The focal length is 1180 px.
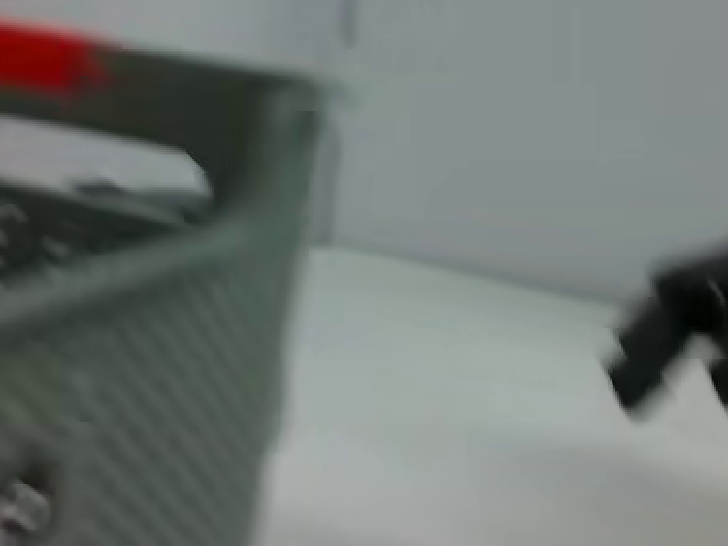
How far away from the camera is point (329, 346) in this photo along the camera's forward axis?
0.679m

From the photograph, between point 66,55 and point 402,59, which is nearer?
point 66,55

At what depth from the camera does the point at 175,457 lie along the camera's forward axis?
1.104ft

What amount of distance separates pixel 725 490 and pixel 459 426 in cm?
12.5

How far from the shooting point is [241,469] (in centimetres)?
38.4

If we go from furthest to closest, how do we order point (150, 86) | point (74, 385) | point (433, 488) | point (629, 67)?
point (629, 67) > point (433, 488) > point (150, 86) > point (74, 385)

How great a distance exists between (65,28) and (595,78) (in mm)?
381

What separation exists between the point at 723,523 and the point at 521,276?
37.6cm

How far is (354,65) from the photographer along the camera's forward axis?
899 millimetres

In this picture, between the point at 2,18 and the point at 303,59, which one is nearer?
the point at 2,18

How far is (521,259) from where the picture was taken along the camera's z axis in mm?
883

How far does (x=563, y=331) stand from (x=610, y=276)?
0.440 feet

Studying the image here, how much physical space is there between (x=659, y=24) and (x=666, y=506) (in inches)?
15.82

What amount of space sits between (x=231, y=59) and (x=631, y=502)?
16.01 inches

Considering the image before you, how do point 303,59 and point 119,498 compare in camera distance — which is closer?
point 119,498

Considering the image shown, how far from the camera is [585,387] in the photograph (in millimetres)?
650

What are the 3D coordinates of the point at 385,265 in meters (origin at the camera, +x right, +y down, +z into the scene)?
(0.015, -0.006, 0.856)

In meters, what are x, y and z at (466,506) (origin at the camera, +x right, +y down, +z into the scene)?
(0.043, 0.097, 0.501)

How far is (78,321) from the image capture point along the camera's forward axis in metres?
0.278

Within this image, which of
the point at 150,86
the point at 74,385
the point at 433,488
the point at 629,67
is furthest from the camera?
the point at 629,67

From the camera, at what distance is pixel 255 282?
1.186 ft

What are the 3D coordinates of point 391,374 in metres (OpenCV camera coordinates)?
(0.015, 0.055, 0.645)

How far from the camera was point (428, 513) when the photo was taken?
1.609 ft
